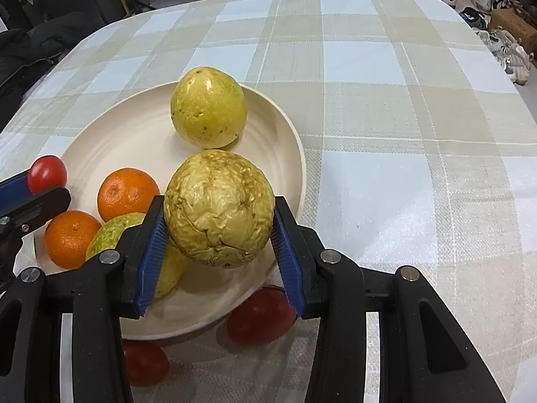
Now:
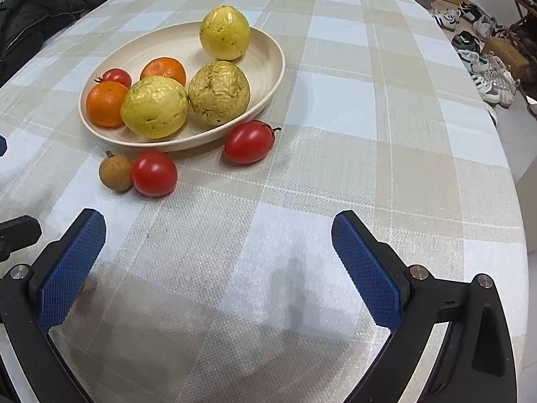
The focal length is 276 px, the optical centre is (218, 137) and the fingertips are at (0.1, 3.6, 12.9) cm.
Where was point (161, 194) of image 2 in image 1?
[152, 383]
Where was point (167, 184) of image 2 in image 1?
[156, 375]
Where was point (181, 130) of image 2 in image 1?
[173, 291]
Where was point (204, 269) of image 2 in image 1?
out of view
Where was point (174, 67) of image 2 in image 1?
[139, 187]
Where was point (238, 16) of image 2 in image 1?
[222, 83]
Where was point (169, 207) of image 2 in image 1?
[165, 397]
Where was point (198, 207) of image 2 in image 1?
[202, 394]
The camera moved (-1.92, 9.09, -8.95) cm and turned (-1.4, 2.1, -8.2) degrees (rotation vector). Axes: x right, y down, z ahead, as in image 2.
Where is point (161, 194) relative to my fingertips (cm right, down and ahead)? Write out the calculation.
Same point in image 1: (152, 383)
Lens distortion: too large to triangulate
Depth ~ 20.0 cm
Right of the camera ~ -4.3 cm
Down from the camera ~ 4.2 cm
From the fingertips = (right, down, depth) - fingertips = (-4.3, 4.2, 20.0) - (0.1, 3.6, 12.9) = (-4.4, 0.6, 7.1) cm
Between the fingers? no
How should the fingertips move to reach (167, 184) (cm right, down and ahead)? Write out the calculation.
Same point in image 1: (156, 375)
Lens distortion: too large to triangulate
Depth ~ 19.6 cm
Right of the camera ~ -3.8 cm
Down from the camera ~ 3.4 cm
From the fingertips = (right, down, depth) - fingertips = (-3.8, 3.4, 19.6) - (0.1, 3.6, 12.9) = (-3.9, -0.2, 6.7) cm
Between the fingers? no
